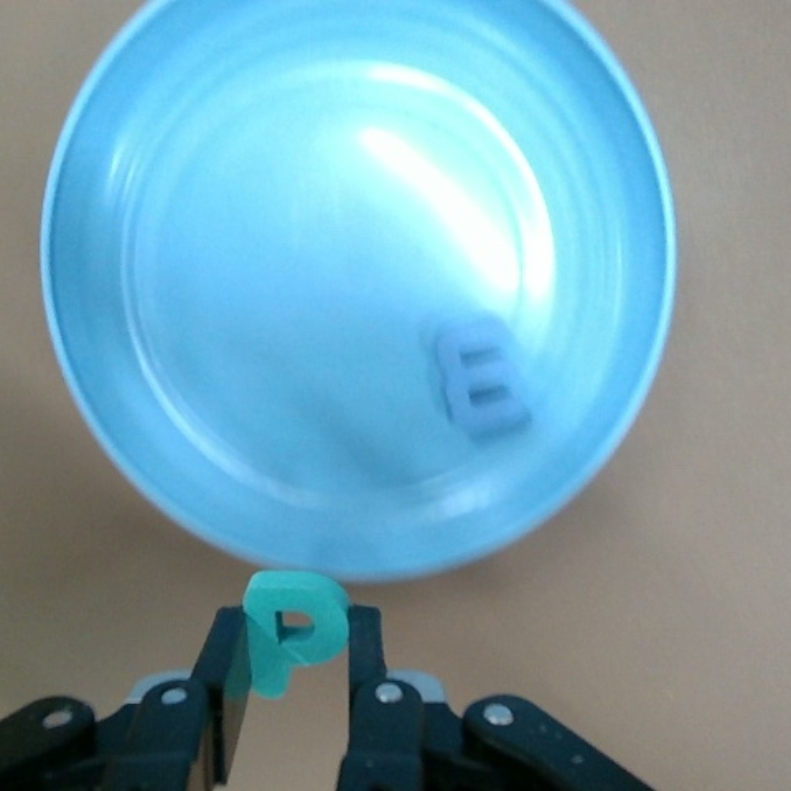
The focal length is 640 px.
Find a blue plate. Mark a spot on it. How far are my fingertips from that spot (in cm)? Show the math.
Where the fingertips would meet: at (296, 644), depth ~ 16.4 cm
Blue plate: at (358, 238), depth ~ 20.9 cm
Ahead = object depth - fingertip depth = 20.9 - 16.4 = 4.5 cm
Right of the fingertips ~ 1.8 cm
Down from the fingertips ~ -11.6 cm
Total distance = sqrt(ahead**2 + right**2 + down**2) = sqrt(4.5**2 + 1.8**2 + (-11.6)**2) = 12.6 cm
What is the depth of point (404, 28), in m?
0.187
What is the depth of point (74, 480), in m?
0.252
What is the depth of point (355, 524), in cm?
22.7
